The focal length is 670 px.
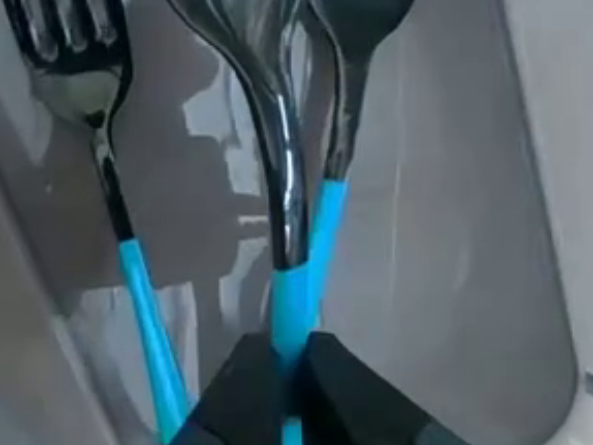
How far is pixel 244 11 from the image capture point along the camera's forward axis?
0.350 feet

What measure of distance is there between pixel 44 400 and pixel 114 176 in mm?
56

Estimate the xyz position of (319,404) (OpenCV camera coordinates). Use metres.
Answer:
(0.003, 0.023, 0.085)

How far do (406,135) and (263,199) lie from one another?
0.038 meters

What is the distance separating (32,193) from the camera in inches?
5.58

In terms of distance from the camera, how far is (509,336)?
18.4 centimetres

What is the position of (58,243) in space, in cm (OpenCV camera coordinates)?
(-5.3, 0.5, 14.5)

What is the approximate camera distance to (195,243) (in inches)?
6.01

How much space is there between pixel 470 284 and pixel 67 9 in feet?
0.383

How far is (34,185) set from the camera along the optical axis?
0.142 meters

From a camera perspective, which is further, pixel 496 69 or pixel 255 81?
pixel 496 69

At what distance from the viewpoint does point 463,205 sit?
17.3 centimetres

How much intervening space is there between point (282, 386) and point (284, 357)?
0.041 feet

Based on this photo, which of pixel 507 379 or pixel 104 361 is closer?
pixel 104 361

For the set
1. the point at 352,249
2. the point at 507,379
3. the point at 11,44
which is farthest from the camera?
the point at 507,379

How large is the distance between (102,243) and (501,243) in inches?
3.95

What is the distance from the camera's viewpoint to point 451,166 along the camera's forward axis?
6.71 inches

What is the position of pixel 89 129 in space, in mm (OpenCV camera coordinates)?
(-44, -20, 140)

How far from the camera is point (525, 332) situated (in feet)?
0.608

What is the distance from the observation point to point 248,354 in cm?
9.7

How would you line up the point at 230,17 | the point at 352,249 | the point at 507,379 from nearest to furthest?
the point at 230,17 < the point at 352,249 < the point at 507,379
